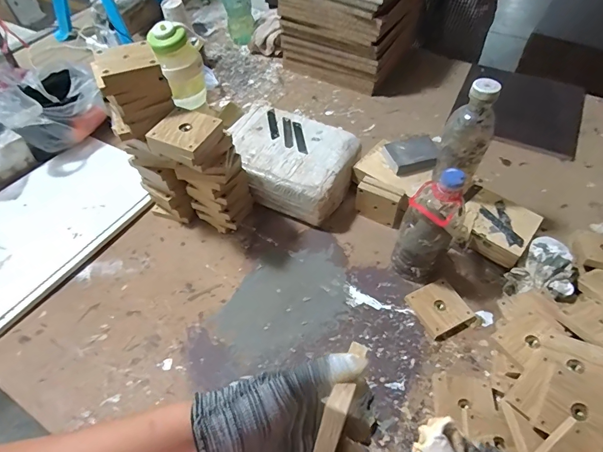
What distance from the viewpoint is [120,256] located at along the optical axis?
714 millimetres

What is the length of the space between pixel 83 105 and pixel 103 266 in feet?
1.32

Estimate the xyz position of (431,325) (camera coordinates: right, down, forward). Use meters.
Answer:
(0.213, 0.164, 0.617)

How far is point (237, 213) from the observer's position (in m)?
0.74

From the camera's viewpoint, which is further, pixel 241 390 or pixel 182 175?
pixel 182 175

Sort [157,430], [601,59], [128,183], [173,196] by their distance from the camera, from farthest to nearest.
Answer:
[601,59], [128,183], [173,196], [157,430]

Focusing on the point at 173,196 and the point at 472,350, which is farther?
the point at 173,196

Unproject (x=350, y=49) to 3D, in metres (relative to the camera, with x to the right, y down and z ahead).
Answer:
(0.122, -0.441, 0.943)

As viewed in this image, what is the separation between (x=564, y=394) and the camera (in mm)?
461

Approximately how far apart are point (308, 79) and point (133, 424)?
982 mm

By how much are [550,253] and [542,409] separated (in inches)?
10.80

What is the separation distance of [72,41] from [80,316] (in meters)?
1.00

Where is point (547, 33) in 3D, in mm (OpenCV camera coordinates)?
(1080, -846, 1657)

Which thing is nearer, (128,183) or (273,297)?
(273,297)

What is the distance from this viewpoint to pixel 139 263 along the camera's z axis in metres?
0.70

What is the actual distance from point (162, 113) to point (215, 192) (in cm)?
15.1

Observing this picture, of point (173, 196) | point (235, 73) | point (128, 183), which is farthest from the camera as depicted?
point (235, 73)

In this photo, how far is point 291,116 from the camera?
818 mm

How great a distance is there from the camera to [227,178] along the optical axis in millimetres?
647

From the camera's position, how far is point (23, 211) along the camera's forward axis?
75.3 centimetres

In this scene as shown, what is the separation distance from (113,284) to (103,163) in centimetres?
32.7

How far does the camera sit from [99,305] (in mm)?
644

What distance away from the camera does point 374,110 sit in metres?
0.99
